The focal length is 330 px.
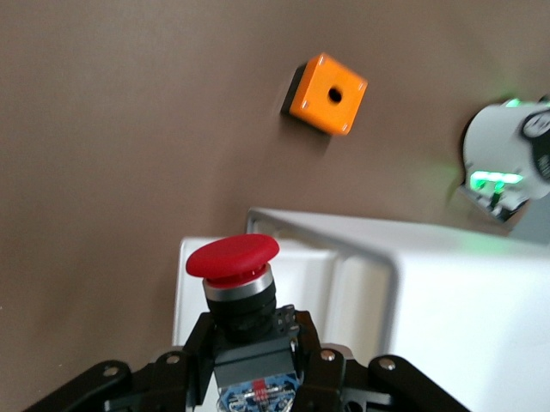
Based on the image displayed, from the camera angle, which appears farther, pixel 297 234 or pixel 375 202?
pixel 375 202

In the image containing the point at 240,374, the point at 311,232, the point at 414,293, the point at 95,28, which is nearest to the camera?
the point at 240,374

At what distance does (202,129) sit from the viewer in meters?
0.42

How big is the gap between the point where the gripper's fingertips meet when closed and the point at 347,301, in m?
0.12

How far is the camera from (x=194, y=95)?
0.41 meters

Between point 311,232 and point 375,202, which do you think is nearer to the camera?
point 311,232

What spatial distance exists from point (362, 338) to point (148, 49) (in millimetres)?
376

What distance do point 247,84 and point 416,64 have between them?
0.957 ft

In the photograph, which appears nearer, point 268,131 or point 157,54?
point 157,54

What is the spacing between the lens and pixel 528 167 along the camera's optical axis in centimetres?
51.9

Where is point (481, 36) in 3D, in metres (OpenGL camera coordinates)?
(0.361, 0.302, -0.581)

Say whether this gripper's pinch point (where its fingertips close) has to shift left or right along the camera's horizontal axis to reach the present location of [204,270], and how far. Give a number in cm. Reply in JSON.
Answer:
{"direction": "left", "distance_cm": 1.8}

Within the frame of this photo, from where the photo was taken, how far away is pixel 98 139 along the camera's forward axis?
0.38 metres

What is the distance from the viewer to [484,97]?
60.8cm

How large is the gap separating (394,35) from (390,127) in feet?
0.46

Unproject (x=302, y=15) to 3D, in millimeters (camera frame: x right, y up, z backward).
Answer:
(35, 261, -447)

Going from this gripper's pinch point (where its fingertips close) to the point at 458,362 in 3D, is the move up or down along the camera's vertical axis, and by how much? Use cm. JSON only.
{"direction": "down", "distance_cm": 4.7}

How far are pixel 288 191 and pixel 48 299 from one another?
1.065 ft

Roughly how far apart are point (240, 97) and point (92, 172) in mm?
200

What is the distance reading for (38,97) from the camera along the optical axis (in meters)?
0.35

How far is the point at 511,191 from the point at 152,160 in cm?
62.2

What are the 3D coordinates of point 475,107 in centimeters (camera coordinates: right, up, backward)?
(36.4, 18.3, -60.3)

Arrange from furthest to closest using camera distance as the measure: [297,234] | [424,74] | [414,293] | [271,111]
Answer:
[424,74]
[271,111]
[297,234]
[414,293]

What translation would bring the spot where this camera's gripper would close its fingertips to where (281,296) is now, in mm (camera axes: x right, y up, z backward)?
(15, -28, -162)

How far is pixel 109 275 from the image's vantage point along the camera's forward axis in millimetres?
403

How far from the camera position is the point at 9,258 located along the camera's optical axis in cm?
36.0

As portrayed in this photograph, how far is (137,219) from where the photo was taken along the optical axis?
0.41 m
